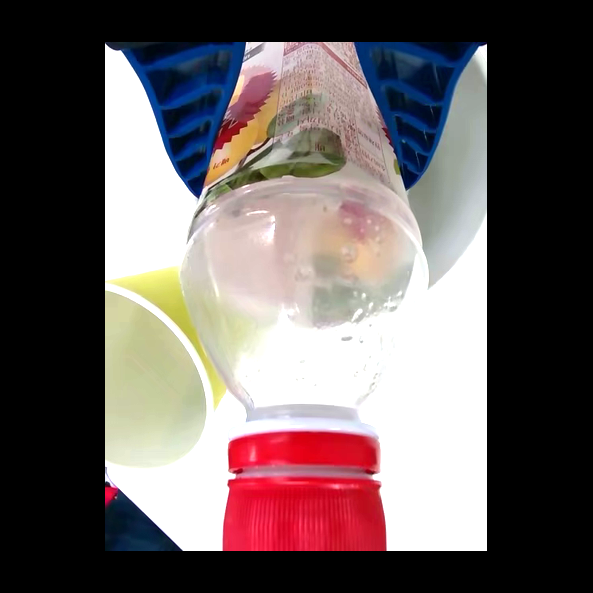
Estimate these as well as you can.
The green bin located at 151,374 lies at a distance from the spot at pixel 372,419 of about 334 mm.
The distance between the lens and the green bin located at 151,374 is 434 mm.
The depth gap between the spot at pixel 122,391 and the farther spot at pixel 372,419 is 90 mm.
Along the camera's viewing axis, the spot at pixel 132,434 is 361 mm out.
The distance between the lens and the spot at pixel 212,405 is 277 mm.
